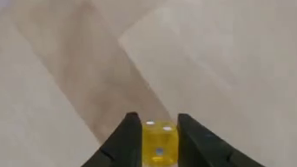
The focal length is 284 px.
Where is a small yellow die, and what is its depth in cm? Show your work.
Position in the image: (160, 143)
Edges: (160, 121), (160, 166)
Apparent size = 166 - 121 = 45 px
Actual size ~ 1.6 cm
Distance = focal length * actual size / apparent size = 284 * 1.6 / 45 = 10.1 cm
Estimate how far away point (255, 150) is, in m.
0.167
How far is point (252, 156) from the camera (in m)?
0.168
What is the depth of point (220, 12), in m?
0.165
